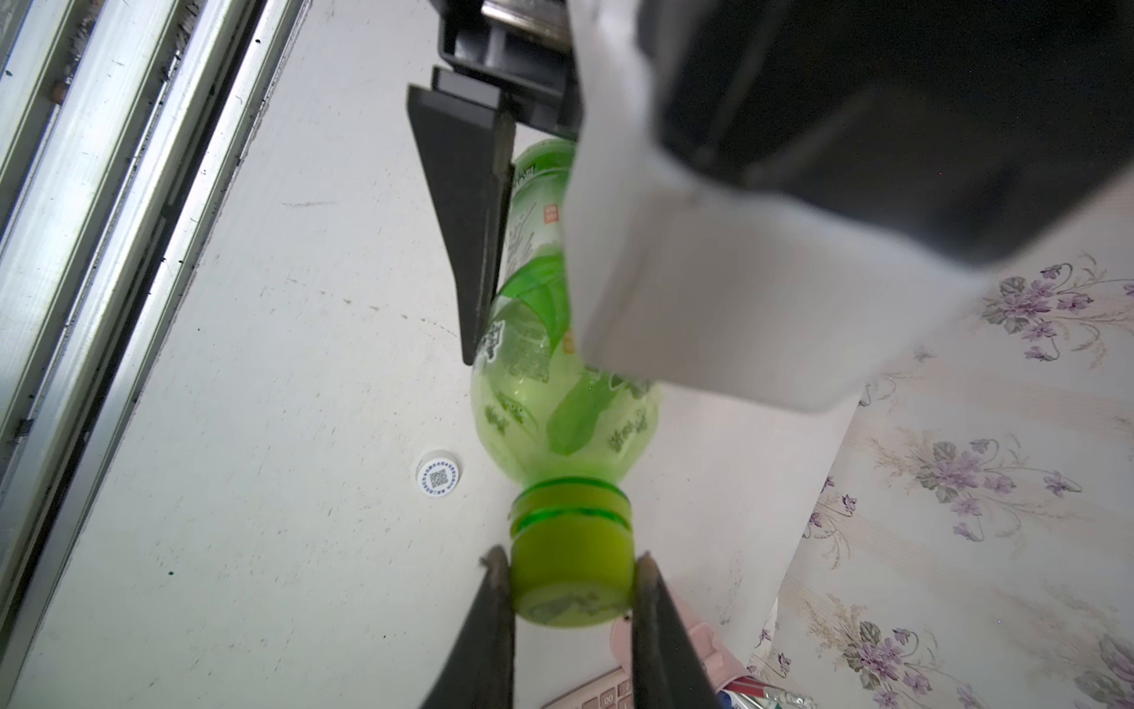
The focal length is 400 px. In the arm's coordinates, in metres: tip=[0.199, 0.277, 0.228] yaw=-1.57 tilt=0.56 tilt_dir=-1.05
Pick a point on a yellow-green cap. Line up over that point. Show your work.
Yellow-green cap: pixel (570, 578)
Spot straight below the gripper: (574, 579)
Offset right in the image ≈ -0.006 m
Offset up in the image ≈ 0.010 m
Image right, in the arm's axes = (cos(yaw), sin(yaw)) = (cos(-1.57), sin(-1.57)) = (0.001, -1.000)
Image up, in the arm's axes = (-sin(yaw), cos(yaw)) = (1.000, 0.001)
Move = offset right × image right + offset up × image up = -0.006 × (0.001, -1.000) + 0.010 × (1.000, 0.001) = (0.010, 0.006) m
Target = tip + move = (0.199, 0.277) + (0.010, 0.006) = (0.209, 0.283) m
Distance to move = √(0.010² + 0.006²) = 0.012 m
Lined up before the move (within 0.02 m)? 0.012 < 0.02, so yes
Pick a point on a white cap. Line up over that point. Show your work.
White cap: pixel (438, 477)
Spot straight below the gripper: (574, 579)
Offset right in the image ≈ 0.004 m
Offset up in the image ≈ -0.080 m, after correcting for the viewing angle (in raw pixels, the point is above the landing spot)
Image right, in the arm's axes = (cos(yaw), sin(yaw)) = (cos(-1.57), sin(-1.57)) = (0.001, -1.000)
Image up, in the arm's axes = (-sin(yaw), cos(yaw)) = (1.000, 0.001)
Move = offset right × image right + offset up × image up = 0.004 × (0.001, -1.000) + (-0.080) × (1.000, 0.001) = (-0.080, -0.004) m
Target = tip + move = (0.199, 0.277) + (-0.080, -0.004) = (0.119, 0.273) m
Distance to move = √((-0.080)² + (-0.004)²) = 0.080 m
Lined up before the move (within 0.02 m)? 0.080 ≥ 0.02, so no
